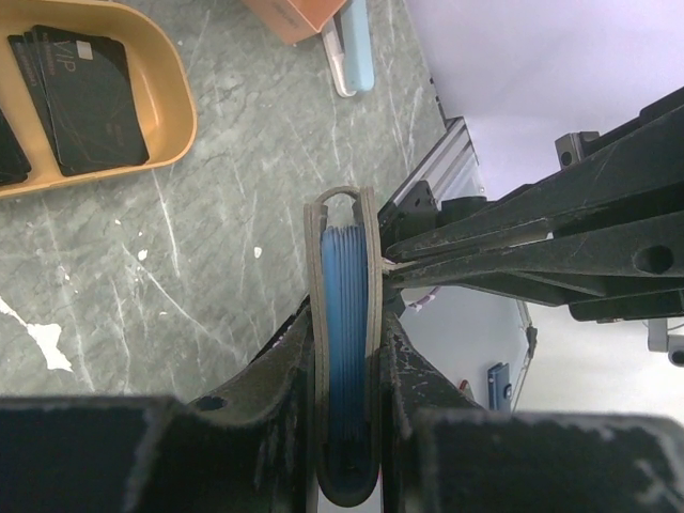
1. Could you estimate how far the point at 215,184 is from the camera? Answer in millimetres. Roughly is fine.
The point at 215,184 sits about 398 mm away.
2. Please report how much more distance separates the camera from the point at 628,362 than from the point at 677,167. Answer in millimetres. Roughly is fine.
That's about 834 mm.
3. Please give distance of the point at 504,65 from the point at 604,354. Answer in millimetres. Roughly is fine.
Somewhere around 673 mm.
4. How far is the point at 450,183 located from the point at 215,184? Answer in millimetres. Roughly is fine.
roughly 436 mm
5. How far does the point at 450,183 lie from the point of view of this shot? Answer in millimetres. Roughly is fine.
Estimated at 728 mm.
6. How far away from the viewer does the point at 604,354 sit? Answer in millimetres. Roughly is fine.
It's roughly 975 mm from the lens.
